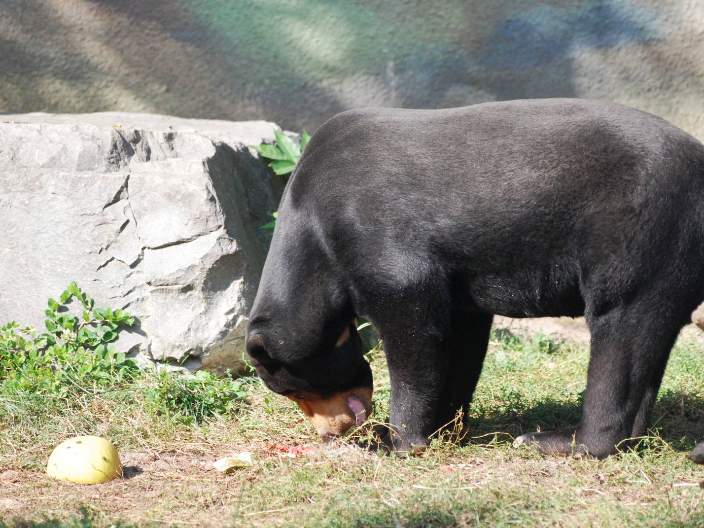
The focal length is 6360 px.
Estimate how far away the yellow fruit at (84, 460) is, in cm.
1220.0
